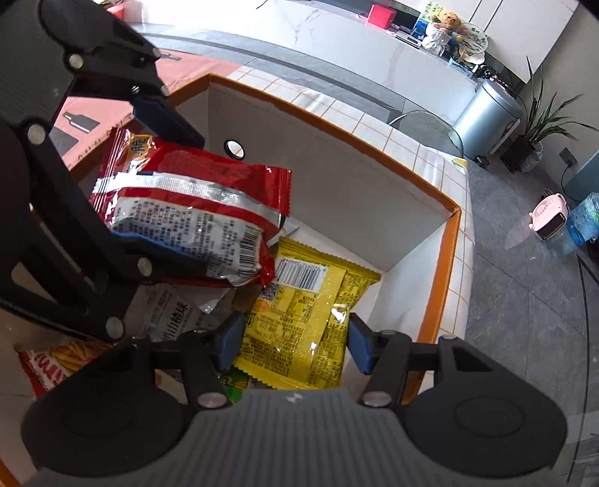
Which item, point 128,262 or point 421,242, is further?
point 421,242

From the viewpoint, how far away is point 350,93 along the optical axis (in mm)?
1210

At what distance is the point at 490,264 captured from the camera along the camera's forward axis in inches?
35.81

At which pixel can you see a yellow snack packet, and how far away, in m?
(300,315), 0.142 m

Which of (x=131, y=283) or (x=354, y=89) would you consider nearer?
(x=131, y=283)

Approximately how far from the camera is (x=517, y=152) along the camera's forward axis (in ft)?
4.110

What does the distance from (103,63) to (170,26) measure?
82.03 inches

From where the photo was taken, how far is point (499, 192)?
1.165 meters

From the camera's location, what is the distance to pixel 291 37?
1273mm

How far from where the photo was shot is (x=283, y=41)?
130.6cm

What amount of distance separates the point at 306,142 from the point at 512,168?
71.51 inches

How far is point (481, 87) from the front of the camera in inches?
38.42

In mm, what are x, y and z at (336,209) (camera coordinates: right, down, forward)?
(34, -37, 234)

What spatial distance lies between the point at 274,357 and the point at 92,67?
0.535ft

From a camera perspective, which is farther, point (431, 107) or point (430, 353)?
point (431, 107)

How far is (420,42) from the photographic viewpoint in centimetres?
113.8

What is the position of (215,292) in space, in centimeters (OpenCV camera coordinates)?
(-4.8, 2.3, 16.5)

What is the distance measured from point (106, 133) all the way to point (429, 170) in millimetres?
451

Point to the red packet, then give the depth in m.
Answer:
(195, 210), 0.134 m
